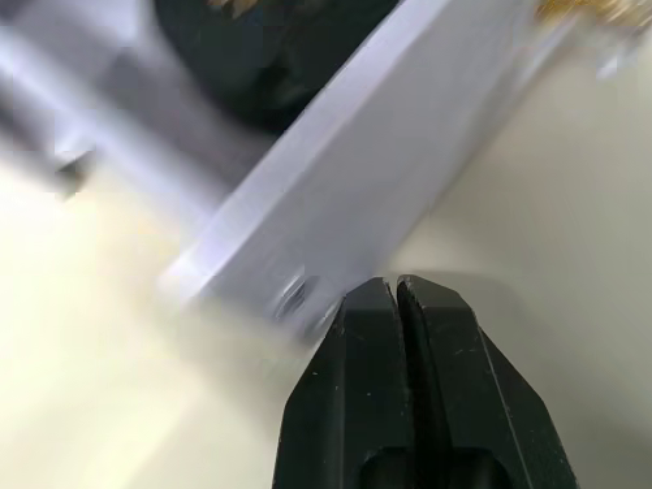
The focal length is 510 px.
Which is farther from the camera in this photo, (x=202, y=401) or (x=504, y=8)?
(x=202, y=401)

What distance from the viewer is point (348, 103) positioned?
6.2cm

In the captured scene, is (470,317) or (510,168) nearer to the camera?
(470,317)

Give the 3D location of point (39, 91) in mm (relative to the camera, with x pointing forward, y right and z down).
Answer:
(72, -40, -21)

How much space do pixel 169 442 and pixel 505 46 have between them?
0.333 feet

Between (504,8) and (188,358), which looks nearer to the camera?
(504,8)

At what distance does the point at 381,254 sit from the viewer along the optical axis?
0.336 feet

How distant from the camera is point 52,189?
13.6cm

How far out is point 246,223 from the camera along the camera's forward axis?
0.06 m

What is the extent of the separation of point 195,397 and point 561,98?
0.348ft

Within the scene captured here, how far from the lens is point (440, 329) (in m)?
0.07

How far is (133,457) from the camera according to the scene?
111mm

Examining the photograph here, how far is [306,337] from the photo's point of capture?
0.307 ft

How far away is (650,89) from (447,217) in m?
0.05

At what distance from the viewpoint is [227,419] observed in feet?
0.35

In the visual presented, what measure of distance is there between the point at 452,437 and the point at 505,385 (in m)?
0.01

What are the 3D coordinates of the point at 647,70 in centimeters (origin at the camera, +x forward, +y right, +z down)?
(11.2, 7.2, -3.9)

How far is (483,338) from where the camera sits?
69 mm

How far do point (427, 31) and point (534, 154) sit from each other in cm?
6.0

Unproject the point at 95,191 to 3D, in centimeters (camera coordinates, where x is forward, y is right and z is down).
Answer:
(13.2, -5.8, -1.3)

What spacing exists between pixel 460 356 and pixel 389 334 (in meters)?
0.01
